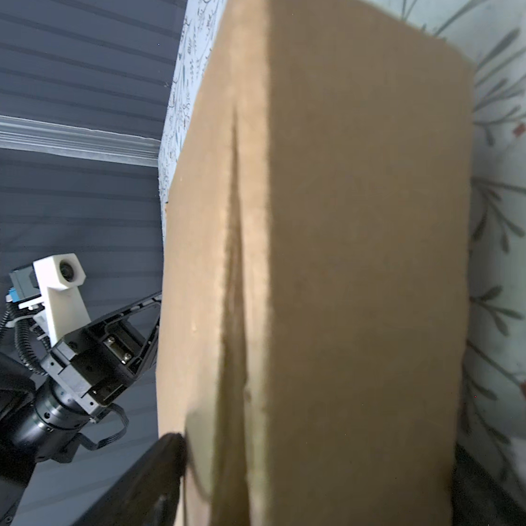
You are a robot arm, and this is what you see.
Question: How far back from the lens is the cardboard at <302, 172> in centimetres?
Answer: 5.9 centimeters.

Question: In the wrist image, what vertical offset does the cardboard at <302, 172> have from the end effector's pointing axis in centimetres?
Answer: Up: 7.6 centimeters.

